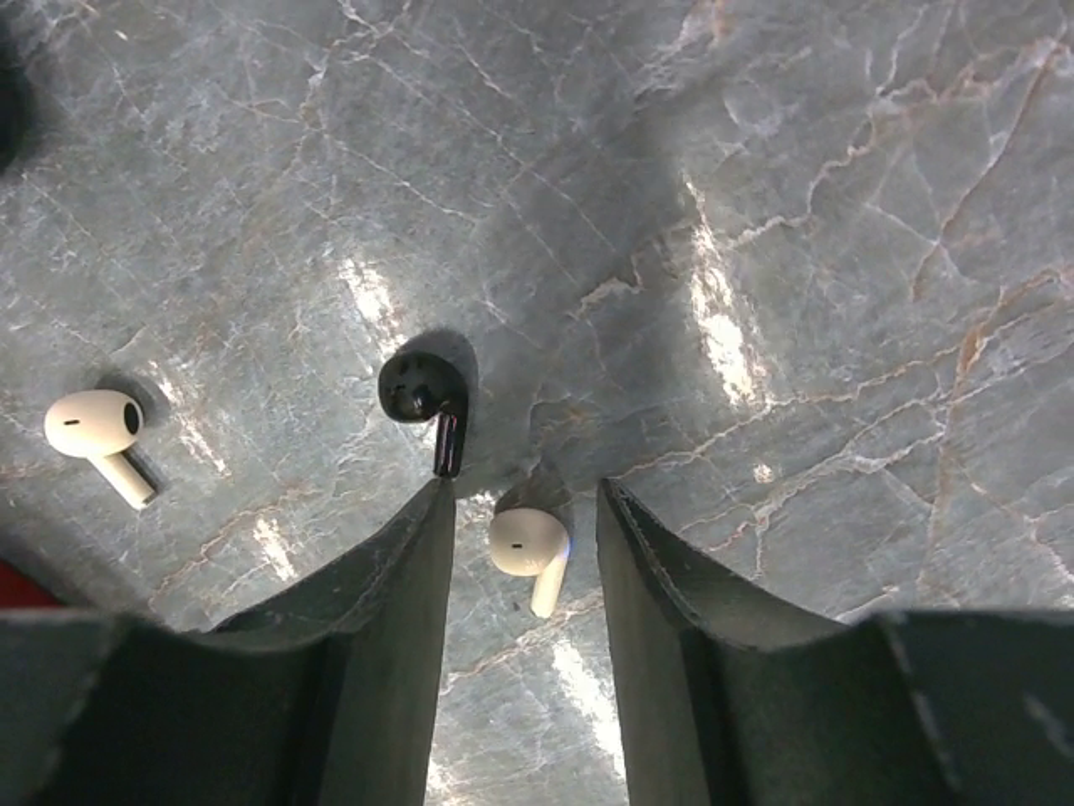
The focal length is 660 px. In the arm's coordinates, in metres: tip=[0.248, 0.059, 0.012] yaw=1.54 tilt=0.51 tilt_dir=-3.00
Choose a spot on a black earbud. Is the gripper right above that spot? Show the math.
Black earbud: at (420, 387)
Going straight down, the gripper lands at: (527, 487)
Offset right in the image ≈ -0.021 m
Offset up in the image ≈ 0.027 m
Image right, in the arm's axes = (cos(yaw), sin(yaw)) = (cos(1.54), sin(1.54)) = (0.031, 1.000)
Image up, in the arm's axes = (-sin(yaw), cos(yaw)) = (-1.000, 0.031)
Move = offset right × image right + offset up × image up = -0.021 × (0.031, 1.000) + 0.027 × (-1.000, 0.031) = (-0.028, -0.020) m
New position = tip + move = (0.248, 0.059) + (-0.028, -0.020) = (0.220, 0.039) m
Distance to move = √((-0.028)² + (-0.020)²) = 0.034 m
Lined up (within 0.02 m)? 0.034 ≥ 0.02, so no
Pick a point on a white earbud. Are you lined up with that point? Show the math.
White earbud: at (527, 538)
Going straight down, the gripper lands at: (527, 487)
Offset right in the image ≈ 0.000 m
Offset up in the image ≈ -0.009 m
Image right, in the arm's axes = (cos(yaw), sin(yaw)) = (cos(1.54), sin(1.54)) = (0.031, 1.000)
Image up, in the arm's axes = (-sin(yaw), cos(yaw)) = (-1.000, 0.031)
Move = offset right × image right + offset up × image up = 0.000 × (0.031, 1.000) + (-0.009) × (-1.000, 0.031) = (0.009, 0.000) m
New position = tip + move = (0.248, 0.059) + (0.009, 0.000) = (0.257, 0.059) m
Distance to move = √(0.009² + 0.000²) = 0.009 m
Lined up (within 0.02 m)? 0.009 < 0.02, so yes
